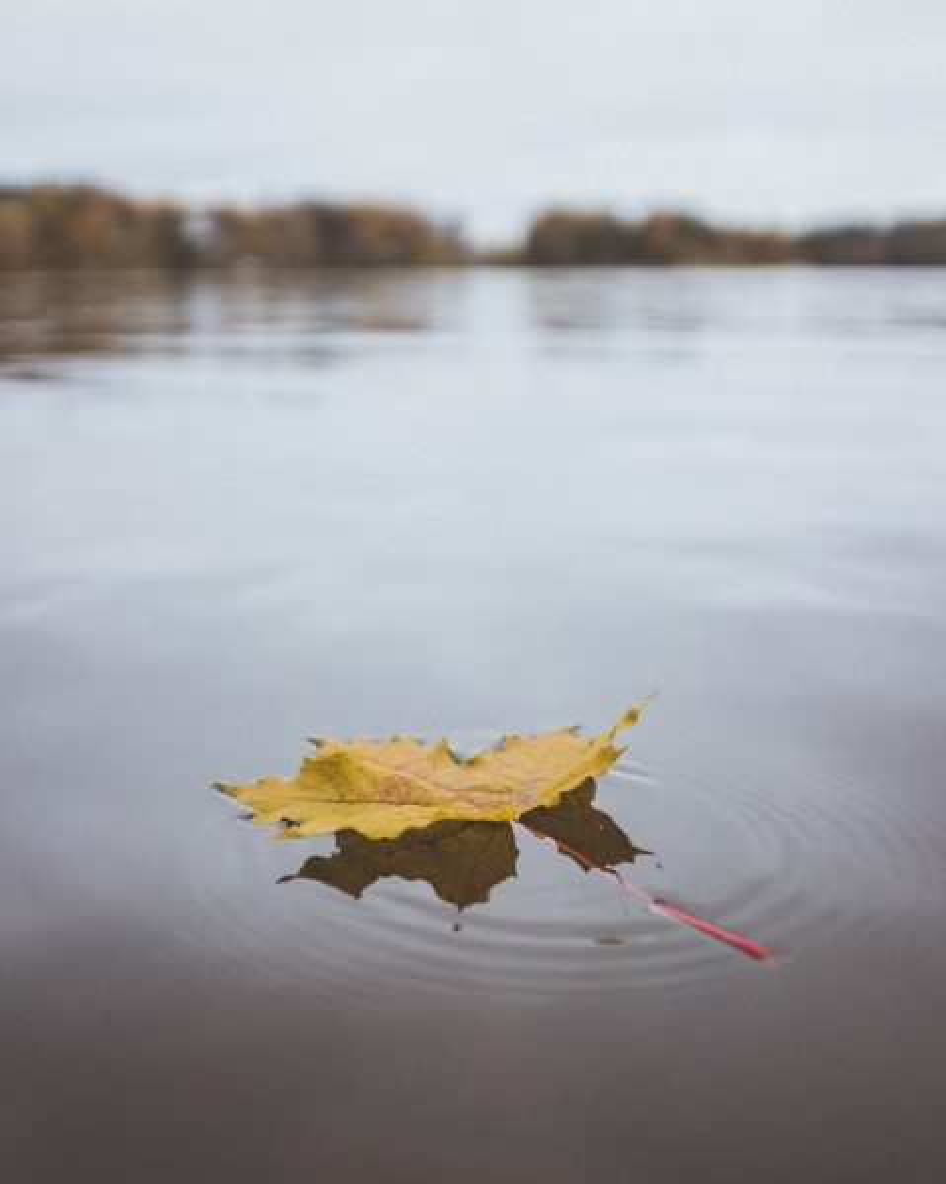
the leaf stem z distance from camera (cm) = 54.2
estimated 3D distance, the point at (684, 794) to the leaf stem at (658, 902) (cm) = 7.9
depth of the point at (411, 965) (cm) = 51.5
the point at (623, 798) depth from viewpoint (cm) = 61.3
